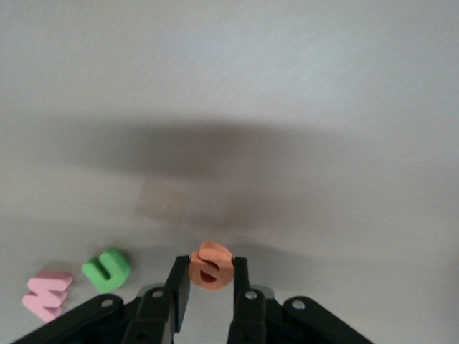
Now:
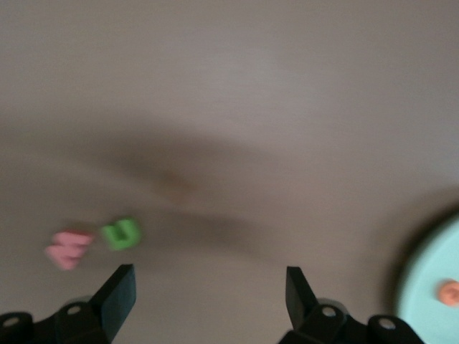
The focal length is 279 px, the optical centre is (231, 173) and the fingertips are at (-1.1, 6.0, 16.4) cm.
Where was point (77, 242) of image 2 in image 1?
[54, 288]
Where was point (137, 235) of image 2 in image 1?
[122, 271]
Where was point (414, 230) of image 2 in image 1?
out of view
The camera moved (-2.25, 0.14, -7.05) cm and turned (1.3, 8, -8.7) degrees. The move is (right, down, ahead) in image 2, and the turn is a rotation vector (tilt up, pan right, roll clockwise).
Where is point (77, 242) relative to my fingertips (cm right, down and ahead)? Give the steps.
Match in image 1: (54, 288)
Lens distortion: small
Corrected for the turn = (54, 288) rotated by (-1.3, -8, 8.7) degrees = (-27, 274)
Disparity in x = -27 - 77 = -104 px
Pixels from centre = -27 - 231 = -258 px
Depth = (focal length · move right - pixels from centre · move ahead) / disparity = (279 · (-2.25) - (-258) · (-7.05)) / (-104) = (-627.75 - 1818.9) / (-104) = -2446.65 / (-104) = 23.5 cm
Right of the camera ≈ -13.1 cm
Down from the camera ≈ 6.0 cm
Offset = (right, down, depth) - fingertips = (-13.1, 6.0, 23.5) - (-1.1, 6.0, 16.4) = (-12.0, 0.0, 7.1) cm
Would closing now pinch that exact spot? no
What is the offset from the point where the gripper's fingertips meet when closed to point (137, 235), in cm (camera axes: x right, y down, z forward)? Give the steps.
Match in image 1: (122, 271)
Lens distortion: small
Corrected for the turn = (122, 271) rotated by (-1.3, -8, 8.7) degrees = (58, 263)
Disparity in x = 58 - 137 = -79 px
Pixels from centre = 58 - 231 = -173 px
Depth = (focal length · move right - pixels from centre · move ahead) / disparity = (279 · (-2.25) - (-173) · (-7.05)) / (-79) = (-627.75 - 1219.65) / (-79) = -1847.4 / (-79) = 23.4 cm
Right of the camera = (x - centre x) · depth / focal length = (137 - 231) · 23.4 / 279 = -7.9 cm
Down from the camera = (y - centre y) · depth / focal length = (235 - 173) · 23.4 / 279 = 5.2 cm
Offset = (right, down, depth) - fingertips = (-7.9, 5.2, 23.4) - (-1.1, 6.0, 16.4) = (-6.8, -0.8, 7.0) cm
Would closing now pinch that exact spot? no
